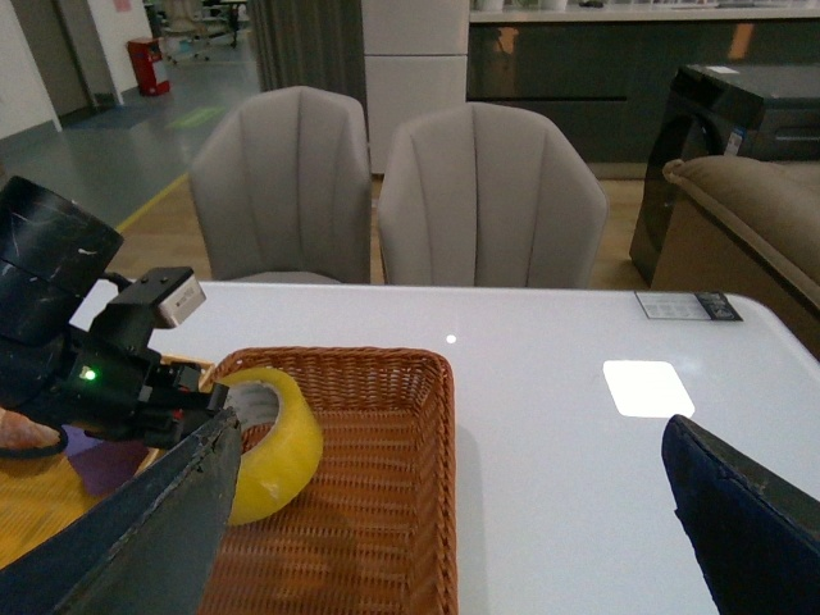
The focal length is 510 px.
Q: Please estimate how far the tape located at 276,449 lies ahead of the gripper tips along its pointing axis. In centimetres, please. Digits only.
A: 19.3
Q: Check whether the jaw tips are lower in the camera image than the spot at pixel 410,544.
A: no
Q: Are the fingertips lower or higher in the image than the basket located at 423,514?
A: higher
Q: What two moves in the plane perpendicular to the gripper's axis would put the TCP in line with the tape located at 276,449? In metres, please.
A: left: 0.105, then down: 0.199
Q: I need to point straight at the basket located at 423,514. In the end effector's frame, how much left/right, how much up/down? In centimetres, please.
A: right: 0.2, then down: 28.8
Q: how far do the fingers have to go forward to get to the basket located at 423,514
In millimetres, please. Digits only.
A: 208
